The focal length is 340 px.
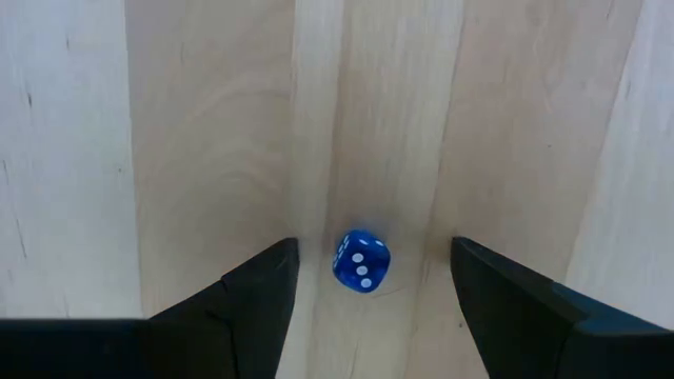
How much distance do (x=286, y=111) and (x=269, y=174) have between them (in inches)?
0.76

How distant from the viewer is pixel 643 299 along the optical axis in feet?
0.357

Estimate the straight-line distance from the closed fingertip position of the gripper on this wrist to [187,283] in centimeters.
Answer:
6.1

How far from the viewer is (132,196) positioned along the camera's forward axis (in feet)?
0.344

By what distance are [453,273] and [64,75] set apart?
129 mm

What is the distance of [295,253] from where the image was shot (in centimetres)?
9.9

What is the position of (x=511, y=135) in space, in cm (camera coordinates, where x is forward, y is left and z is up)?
(9.8, -4.9, 1.7)

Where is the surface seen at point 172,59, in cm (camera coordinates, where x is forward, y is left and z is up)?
(9.5, 4.7, 3.8)

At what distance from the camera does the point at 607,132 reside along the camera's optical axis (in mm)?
97

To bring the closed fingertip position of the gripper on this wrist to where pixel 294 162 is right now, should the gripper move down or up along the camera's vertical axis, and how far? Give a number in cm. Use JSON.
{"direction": "up", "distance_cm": 2.8}

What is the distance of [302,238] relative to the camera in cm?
10.7

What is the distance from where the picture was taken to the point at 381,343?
11.5 centimetres

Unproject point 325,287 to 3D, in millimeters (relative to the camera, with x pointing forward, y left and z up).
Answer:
(111, 5, -31)

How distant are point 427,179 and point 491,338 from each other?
45 mm

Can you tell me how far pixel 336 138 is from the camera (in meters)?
0.099

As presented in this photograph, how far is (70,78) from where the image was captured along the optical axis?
0.318ft

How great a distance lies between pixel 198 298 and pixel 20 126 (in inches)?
3.36

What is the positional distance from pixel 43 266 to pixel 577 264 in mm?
173

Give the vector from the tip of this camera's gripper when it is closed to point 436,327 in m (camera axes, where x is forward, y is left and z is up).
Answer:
(0.004, -0.022, -0.026)

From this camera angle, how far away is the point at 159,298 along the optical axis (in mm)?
113

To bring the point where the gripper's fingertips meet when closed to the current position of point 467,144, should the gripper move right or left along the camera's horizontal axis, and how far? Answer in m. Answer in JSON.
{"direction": "right", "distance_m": 0.027}

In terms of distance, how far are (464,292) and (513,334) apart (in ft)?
0.073
